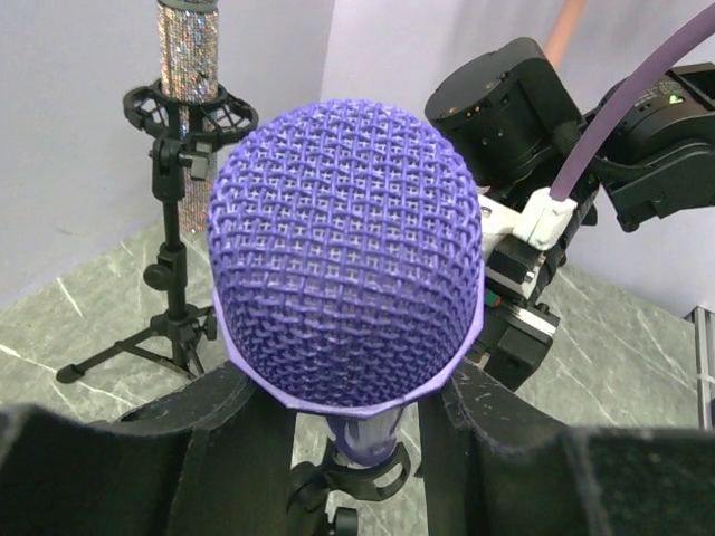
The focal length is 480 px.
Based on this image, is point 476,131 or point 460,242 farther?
point 476,131

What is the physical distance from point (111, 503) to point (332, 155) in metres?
0.054

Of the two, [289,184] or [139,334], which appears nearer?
[289,184]

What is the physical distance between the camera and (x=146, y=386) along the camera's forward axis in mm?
460

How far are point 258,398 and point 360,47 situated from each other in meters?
0.794

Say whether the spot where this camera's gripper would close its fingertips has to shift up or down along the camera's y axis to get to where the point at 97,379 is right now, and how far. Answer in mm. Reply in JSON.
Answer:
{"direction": "down", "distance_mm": 85}

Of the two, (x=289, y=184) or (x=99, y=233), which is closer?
(x=289, y=184)

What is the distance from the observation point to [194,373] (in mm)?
476

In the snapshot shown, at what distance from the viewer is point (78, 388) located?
44.7 cm

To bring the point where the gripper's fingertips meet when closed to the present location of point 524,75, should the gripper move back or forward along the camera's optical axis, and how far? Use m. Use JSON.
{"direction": "forward", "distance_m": 0.089}

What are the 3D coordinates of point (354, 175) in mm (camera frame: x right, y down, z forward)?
(0, -14, 72)

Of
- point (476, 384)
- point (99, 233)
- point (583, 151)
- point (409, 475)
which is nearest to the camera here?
point (409, 475)

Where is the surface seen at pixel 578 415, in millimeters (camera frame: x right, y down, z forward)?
(250, 167, 529)

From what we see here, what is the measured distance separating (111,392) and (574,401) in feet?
1.598

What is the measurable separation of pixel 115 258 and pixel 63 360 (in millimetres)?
144

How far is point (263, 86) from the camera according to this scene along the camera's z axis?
2.327 feet

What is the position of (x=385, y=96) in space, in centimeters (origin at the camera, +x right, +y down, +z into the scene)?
(4.8, -28.6, 80.4)

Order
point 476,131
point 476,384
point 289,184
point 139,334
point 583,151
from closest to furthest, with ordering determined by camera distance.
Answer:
1. point 289,184
2. point 476,384
3. point 583,151
4. point 476,131
5. point 139,334

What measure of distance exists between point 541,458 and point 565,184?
17.4cm

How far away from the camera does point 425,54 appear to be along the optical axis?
736mm

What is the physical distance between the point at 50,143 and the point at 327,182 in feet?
1.651

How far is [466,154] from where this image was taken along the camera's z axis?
0.264m

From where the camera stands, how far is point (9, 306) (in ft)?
1.632

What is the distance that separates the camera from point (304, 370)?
72 millimetres

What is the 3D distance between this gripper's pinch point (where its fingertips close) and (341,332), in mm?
81

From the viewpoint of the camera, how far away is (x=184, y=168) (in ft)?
1.070

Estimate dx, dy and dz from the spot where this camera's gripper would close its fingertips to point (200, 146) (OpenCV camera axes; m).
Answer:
(-0.110, -0.102, 0.190)
